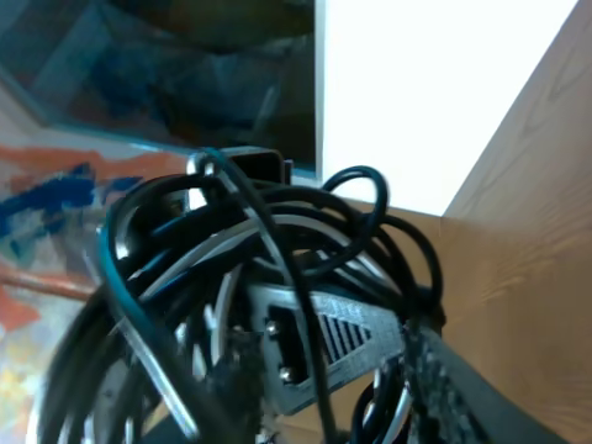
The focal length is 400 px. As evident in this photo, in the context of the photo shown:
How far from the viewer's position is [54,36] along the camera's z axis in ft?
4.225

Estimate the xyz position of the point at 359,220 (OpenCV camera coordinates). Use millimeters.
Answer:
(23, -1, 140)

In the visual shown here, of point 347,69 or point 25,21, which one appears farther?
point 25,21

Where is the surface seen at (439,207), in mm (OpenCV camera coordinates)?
(397, -39, 1081)

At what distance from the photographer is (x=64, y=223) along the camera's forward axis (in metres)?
1.157

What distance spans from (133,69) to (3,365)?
36.67 inches

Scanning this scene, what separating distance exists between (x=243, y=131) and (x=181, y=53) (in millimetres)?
378

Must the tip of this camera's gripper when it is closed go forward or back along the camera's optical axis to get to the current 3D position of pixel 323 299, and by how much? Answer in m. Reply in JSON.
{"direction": "forward", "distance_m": 0.066}

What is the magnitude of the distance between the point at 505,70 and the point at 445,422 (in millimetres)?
734

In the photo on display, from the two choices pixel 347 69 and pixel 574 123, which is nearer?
pixel 574 123

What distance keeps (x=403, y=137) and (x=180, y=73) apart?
829 mm

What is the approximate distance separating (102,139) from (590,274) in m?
1.280

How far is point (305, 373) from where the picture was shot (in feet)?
0.569

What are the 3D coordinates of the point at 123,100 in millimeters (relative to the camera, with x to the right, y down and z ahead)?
(-543, -386, 1296)

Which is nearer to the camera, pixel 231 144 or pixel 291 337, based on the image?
pixel 291 337

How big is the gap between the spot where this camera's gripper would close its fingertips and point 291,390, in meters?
0.090

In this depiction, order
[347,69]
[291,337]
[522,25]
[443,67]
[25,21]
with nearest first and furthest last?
[291,337], [522,25], [443,67], [347,69], [25,21]

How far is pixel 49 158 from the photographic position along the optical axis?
48.47 inches

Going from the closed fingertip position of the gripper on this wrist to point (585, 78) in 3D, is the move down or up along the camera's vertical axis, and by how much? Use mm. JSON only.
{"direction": "up", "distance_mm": 208}

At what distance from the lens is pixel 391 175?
1.011 metres

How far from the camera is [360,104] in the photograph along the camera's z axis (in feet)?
2.692

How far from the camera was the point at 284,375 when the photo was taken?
176mm

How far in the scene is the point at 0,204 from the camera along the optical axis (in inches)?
46.41

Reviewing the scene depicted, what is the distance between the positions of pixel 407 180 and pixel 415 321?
907 millimetres

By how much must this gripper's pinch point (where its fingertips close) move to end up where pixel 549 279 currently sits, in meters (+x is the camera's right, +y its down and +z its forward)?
(0.295, 0.034, 0.360)

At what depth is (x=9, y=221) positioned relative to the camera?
116.1 centimetres

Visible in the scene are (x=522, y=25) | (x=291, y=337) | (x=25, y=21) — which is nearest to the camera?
(x=291, y=337)
